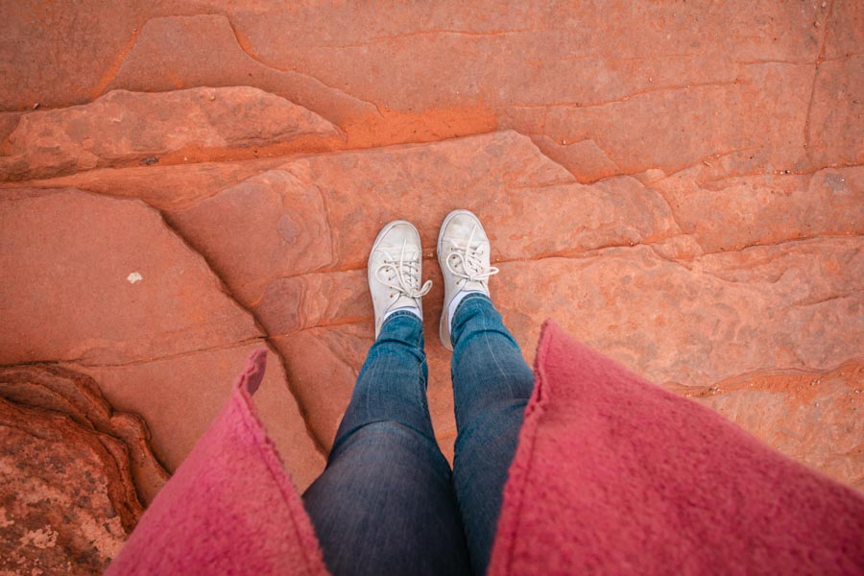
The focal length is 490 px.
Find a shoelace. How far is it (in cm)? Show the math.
Location: (403, 275)
Opposite edges: (381, 251), (425, 294)
Size in the image = √((425 − 381)² + (294 − 251)²) = 62 px
Real size ≈ 11.2 cm
Distance from the camera = focal length × real size / size in the image = 490 × 11.2 / 62 = 88.5 cm
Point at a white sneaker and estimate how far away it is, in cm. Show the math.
Location: (462, 264)
Opposite edges: (450, 349), (468, 210)
Size in the image = √((468 − 450)² + (349 − 210)²) = 140 px
Real size ≈ 25.8 cm
Distance from the camera = focal length × real size / size in the image = 490 × 25.8 / 140 = 90.3 cm
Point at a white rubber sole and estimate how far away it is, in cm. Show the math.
Location: (447, 297)
Opposite edges: (443, 345), (453, 210)
Size in the image = √((453 − 443)² + (345 − 210)²) = 135 px
Real size ≈ 25.4 cm
Distance from the camera = focal length × real size / size in the image = 490 × 25.4 / 135 = 92.2 cm
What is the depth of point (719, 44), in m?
0.971
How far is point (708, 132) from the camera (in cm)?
97.8
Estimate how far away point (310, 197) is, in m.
0.893
